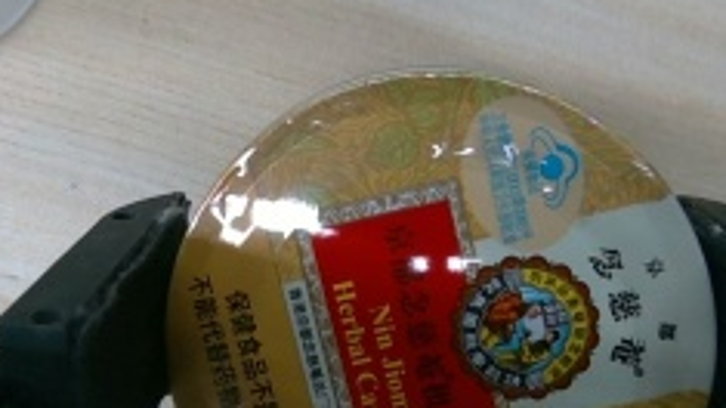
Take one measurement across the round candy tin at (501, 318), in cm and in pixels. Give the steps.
Actual size: about 6.1 cm
Endpoints: (171, 318), (712, 318)
Size in pixels = 712 - 171 = 541 px
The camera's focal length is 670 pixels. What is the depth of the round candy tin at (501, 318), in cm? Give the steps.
Distance = focal length * actual size / size in pixels = 670 * 6.1 / 541 = 7.6 cm
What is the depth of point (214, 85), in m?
0.141
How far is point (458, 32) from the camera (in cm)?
13.9
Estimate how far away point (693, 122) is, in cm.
13.8
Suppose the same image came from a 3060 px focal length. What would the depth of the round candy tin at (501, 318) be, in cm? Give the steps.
Distance = focal length * actual size / size in pixels = 3060 * 6.1 / 541 = 34.5 cm
